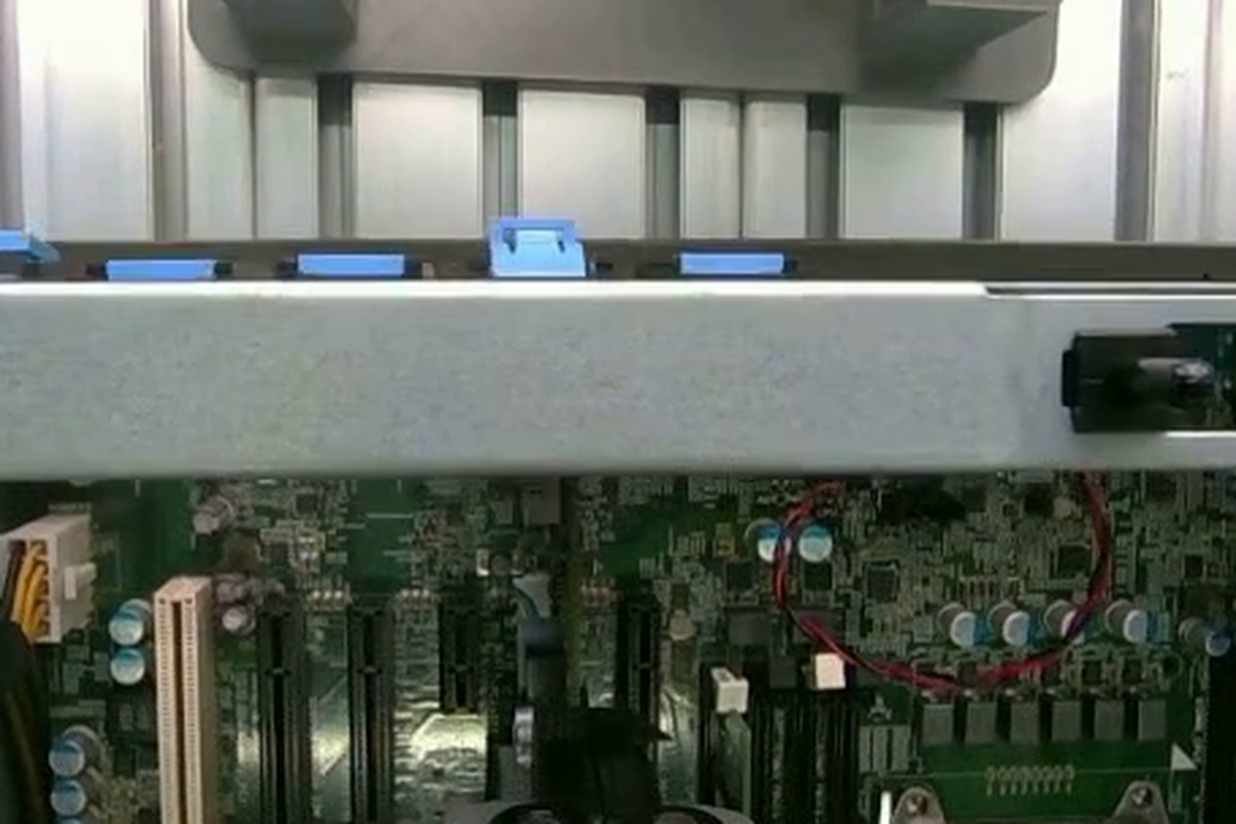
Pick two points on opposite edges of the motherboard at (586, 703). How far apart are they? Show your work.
Real size ≈ 27.3 cm
Edge pixels: (49, 698), (1204, 709)
Size in the image = √((1204 − 49)² + (709 − 698)²) = 1155 px
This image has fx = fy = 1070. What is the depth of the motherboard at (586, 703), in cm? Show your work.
Depth = focal length × real size ÷ size in the image = 1070 × 27.3 ÷ 1155 = 25.3 cm
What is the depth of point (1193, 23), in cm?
26.6
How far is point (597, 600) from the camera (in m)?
0.25
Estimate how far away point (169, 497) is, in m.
0.24
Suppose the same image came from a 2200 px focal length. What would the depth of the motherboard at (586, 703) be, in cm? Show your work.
Depth = focal length × real size ÷ size in the image = 2200 × 27.3 ÷ 1155 = 52.0 cm
